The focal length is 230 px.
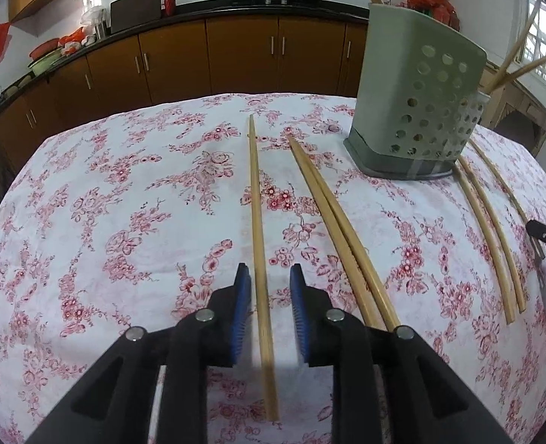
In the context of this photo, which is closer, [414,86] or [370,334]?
[370,334]

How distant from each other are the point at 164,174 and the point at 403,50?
0.21 metres

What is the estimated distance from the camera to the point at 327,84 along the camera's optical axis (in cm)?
120.3

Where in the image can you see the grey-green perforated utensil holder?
(418, 113)

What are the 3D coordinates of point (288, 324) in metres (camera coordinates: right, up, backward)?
(0.008, -0.054, -0.115)

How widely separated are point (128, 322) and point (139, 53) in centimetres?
139.2

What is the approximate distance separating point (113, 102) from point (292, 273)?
1569mm

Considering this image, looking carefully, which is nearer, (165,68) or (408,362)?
(408,362)

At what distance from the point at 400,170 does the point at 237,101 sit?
0.21 m

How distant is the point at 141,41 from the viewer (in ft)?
2.64

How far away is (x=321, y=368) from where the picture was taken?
0.10m

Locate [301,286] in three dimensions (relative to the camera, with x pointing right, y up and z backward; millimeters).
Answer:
(13, -29, -101)

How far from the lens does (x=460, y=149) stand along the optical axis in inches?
6.82

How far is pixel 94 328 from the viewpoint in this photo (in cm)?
10.0

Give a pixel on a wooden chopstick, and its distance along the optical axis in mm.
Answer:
(257, 211), 160 mm

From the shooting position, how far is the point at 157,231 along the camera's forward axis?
0.482ft

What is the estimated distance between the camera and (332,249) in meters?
0.14

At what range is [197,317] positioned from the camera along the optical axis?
0.08 metres

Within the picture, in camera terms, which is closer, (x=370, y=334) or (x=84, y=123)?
(x=370, y=334)
